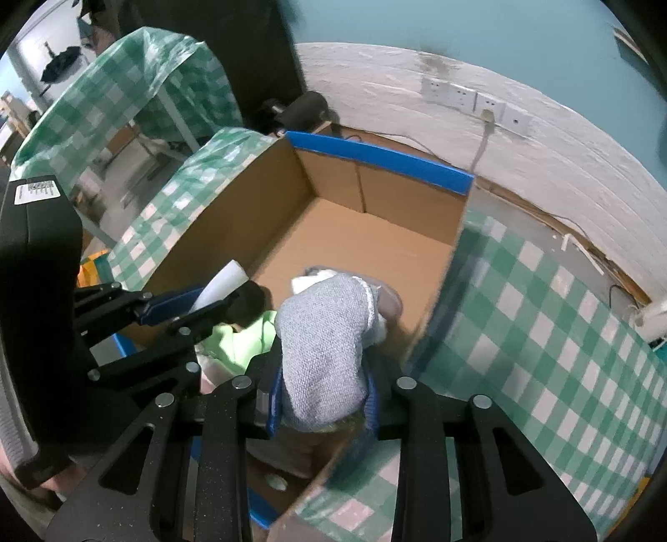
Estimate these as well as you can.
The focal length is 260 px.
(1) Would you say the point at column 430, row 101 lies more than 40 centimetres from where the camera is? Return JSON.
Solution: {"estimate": true}
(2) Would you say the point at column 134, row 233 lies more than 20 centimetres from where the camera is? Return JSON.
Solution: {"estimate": true}
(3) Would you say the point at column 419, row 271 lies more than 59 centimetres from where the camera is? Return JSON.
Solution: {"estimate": false}
